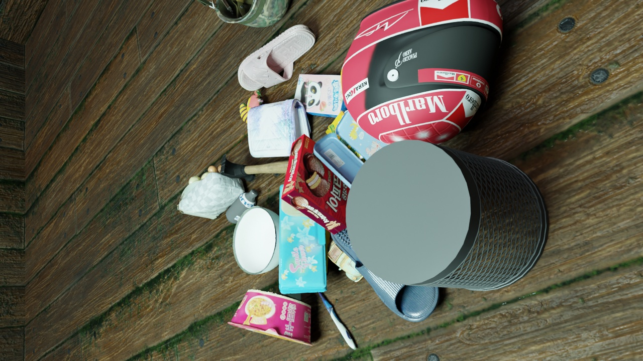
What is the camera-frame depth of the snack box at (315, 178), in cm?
88.4
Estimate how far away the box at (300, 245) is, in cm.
96.8
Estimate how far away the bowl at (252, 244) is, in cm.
106.0
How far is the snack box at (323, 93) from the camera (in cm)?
102.0
